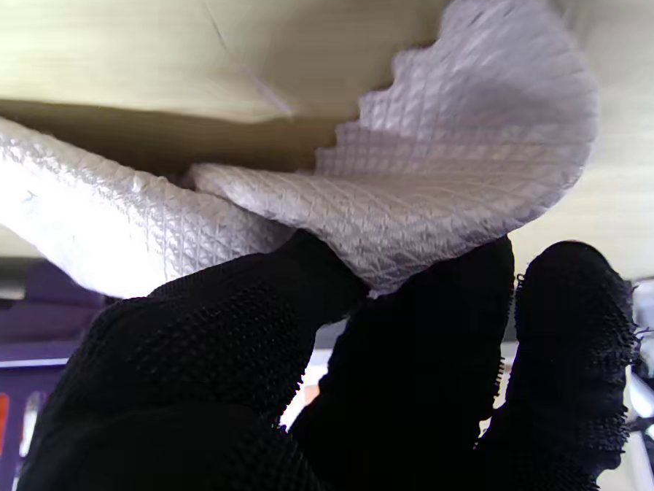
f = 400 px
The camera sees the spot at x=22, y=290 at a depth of 26.0 centimeters.
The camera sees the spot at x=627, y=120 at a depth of 11.1 centimeters.
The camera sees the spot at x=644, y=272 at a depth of 51.9 centimeters.
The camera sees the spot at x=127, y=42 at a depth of 7.3 centimeters.
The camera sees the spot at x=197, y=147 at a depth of 11.4 centimeters.
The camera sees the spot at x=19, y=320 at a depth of 23.2 centimeters.
